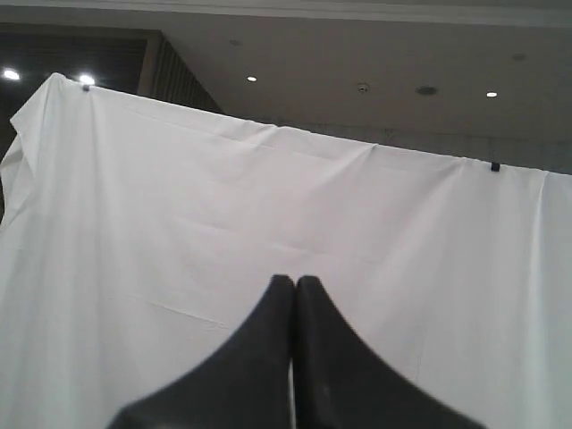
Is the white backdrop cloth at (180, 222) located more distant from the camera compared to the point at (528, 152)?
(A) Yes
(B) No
(B) No
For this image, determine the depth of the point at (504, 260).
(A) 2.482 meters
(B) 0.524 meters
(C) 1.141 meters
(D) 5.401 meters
(C) 1.141 meters
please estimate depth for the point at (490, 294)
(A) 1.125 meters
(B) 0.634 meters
(A) 1.125 meters
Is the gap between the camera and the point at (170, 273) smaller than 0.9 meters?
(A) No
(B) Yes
(A) No
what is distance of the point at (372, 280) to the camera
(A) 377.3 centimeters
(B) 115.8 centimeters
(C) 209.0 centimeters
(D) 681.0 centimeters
(B) 115.8 centimeters
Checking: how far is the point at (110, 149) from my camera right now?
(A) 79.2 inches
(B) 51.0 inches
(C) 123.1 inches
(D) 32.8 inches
(B) 51.0 inches
